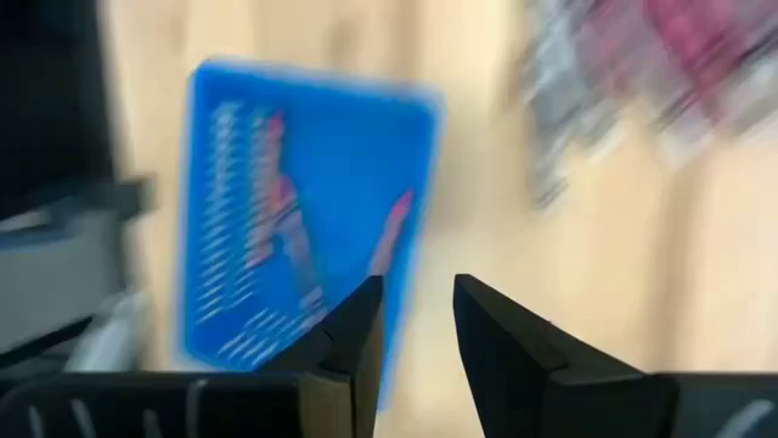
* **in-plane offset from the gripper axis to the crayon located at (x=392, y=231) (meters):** 0.008 to the left, 0.027 down
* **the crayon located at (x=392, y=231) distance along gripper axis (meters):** 0.108
